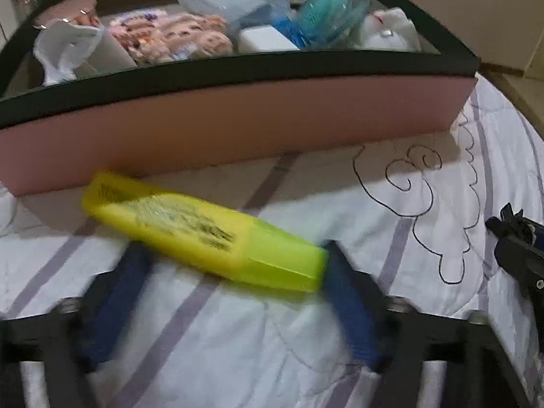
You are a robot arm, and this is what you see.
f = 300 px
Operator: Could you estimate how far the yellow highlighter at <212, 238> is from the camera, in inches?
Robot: I'd estimate 4.2 in.
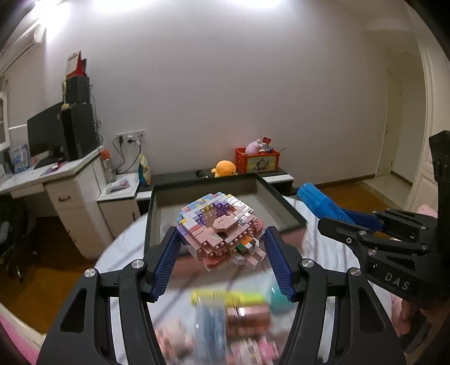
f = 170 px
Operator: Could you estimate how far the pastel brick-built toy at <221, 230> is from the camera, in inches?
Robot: I'd estimate 3.9 in.
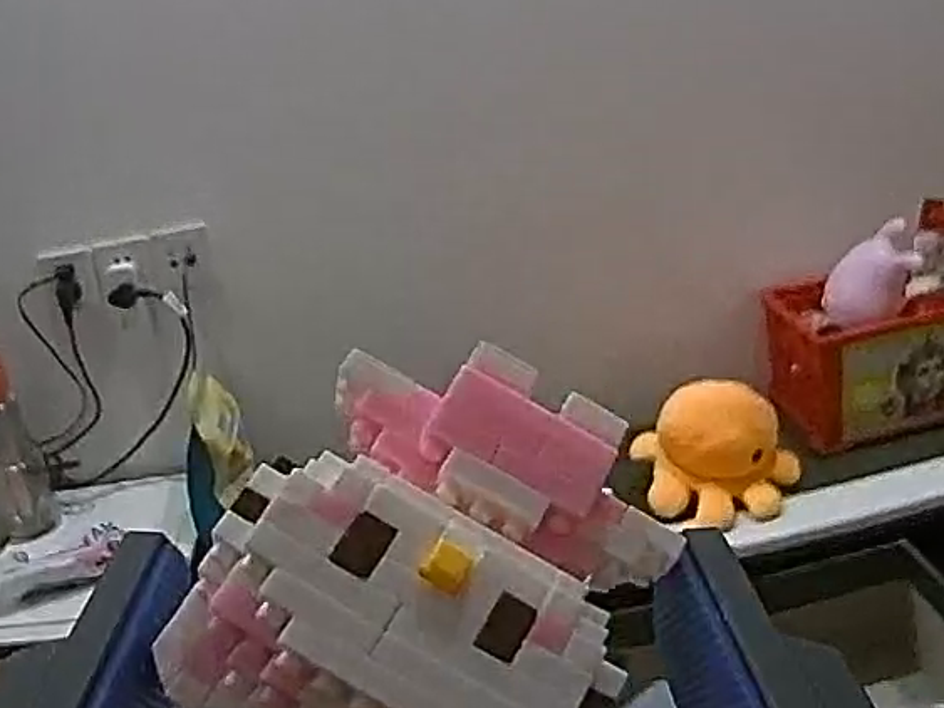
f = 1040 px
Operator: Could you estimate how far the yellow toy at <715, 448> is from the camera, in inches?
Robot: I'd estimate 44.6 in.
